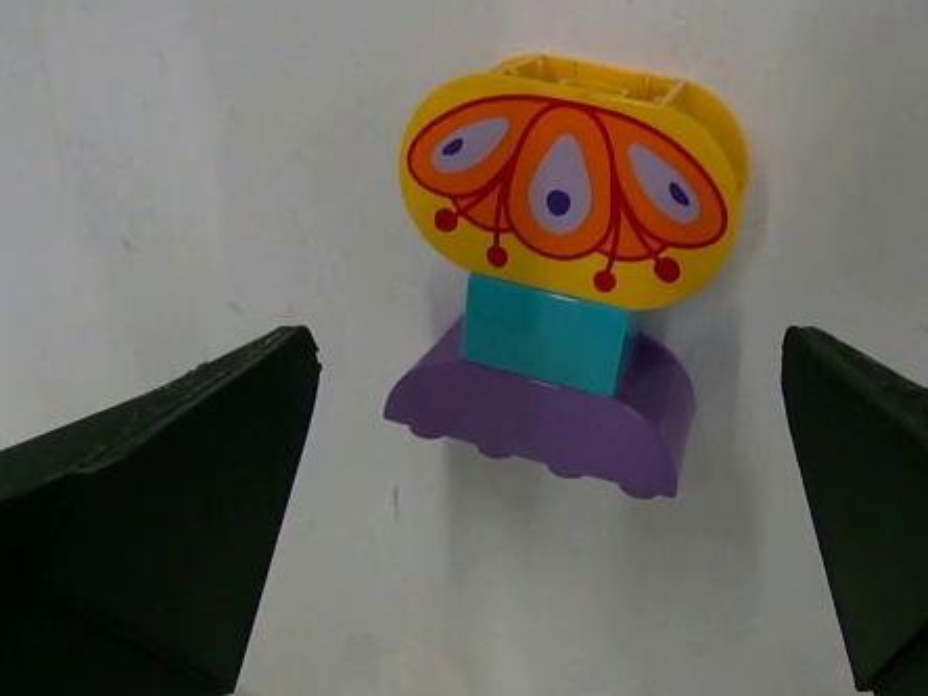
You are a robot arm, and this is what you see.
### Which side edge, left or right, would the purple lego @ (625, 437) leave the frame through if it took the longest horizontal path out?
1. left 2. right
1

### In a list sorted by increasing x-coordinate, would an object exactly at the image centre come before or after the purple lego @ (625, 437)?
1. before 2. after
1

